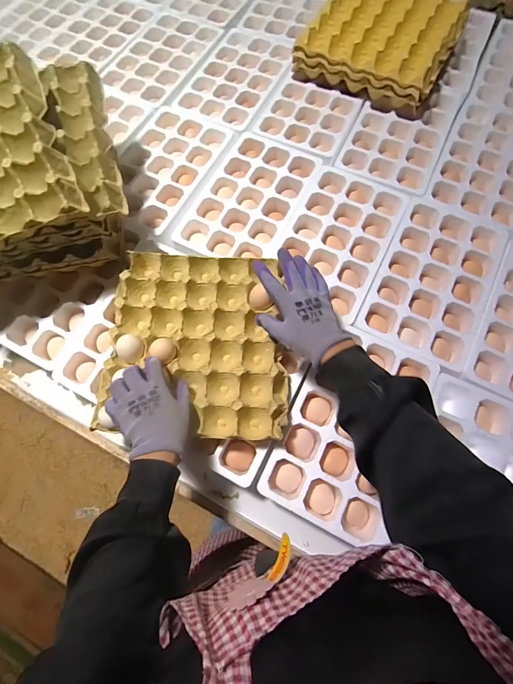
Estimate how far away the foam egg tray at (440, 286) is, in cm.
57.1
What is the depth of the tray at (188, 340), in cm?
51.5
